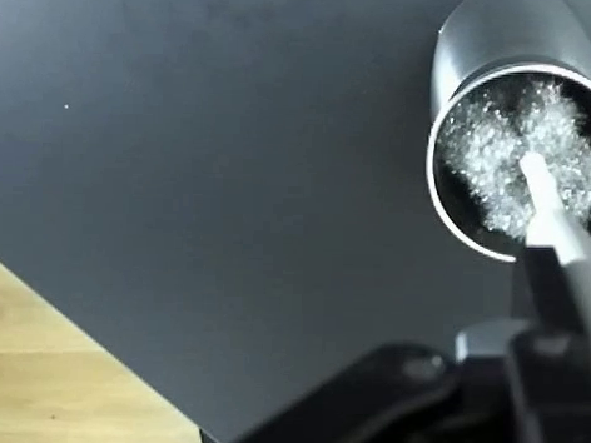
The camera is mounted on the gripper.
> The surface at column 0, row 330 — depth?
1.652 meters
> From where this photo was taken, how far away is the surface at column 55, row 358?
1.654 meters
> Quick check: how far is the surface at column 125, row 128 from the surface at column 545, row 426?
0.567 meters
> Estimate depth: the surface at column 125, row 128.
0.642 meters
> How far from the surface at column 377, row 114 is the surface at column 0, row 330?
1.209 meters
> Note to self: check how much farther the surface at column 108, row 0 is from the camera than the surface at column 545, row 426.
0.511 meters
